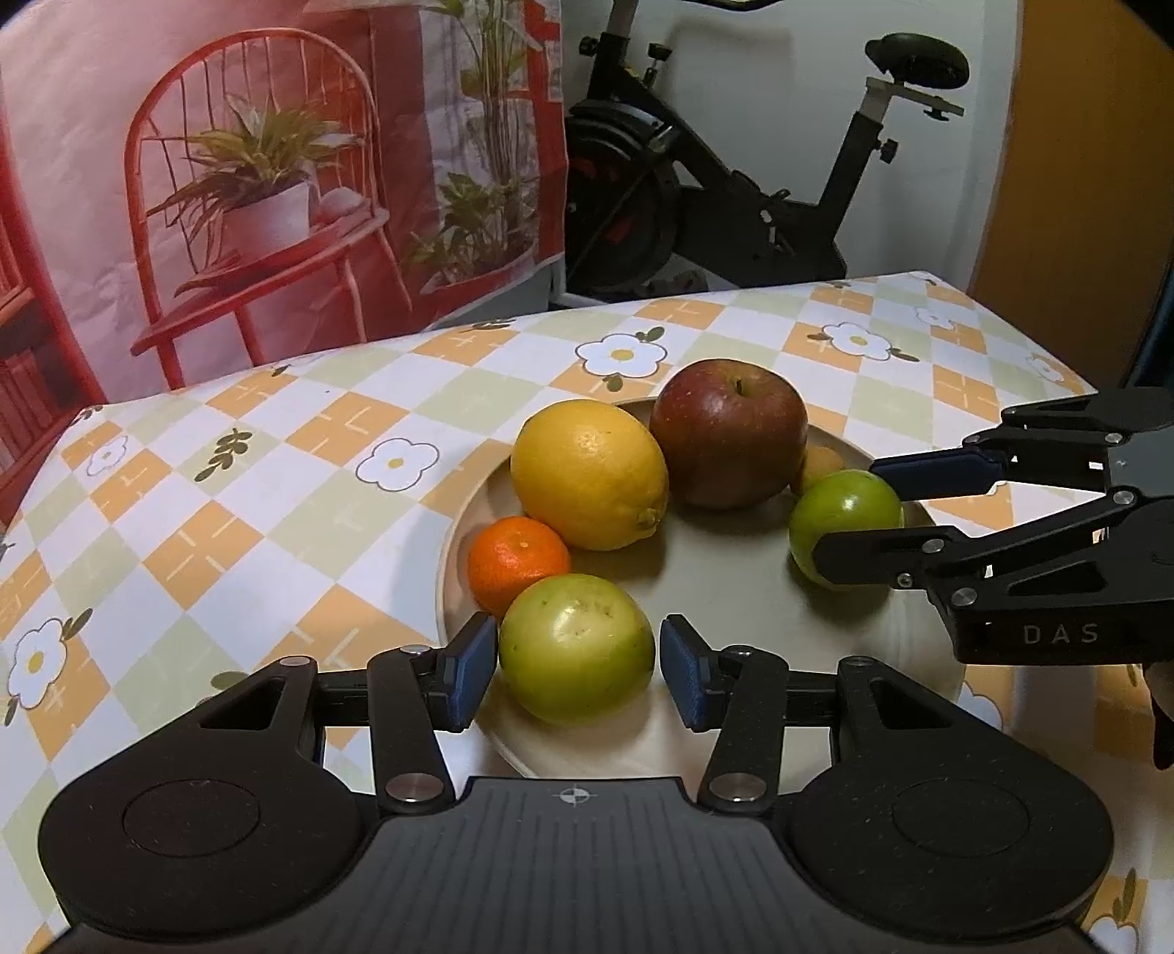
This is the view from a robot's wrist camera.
Question: I'm wondering whether the green fruit at x=577, y=650 is less wide than 9 centimetres. True or false?
Answer: True.

Question: Find which of the beige plate and the green fruit at x=577, y=650 lies farther from the camera.
Answer: Of the two, the beige plate and the green fruit at x=577, y=650, the farther is the beige plate.

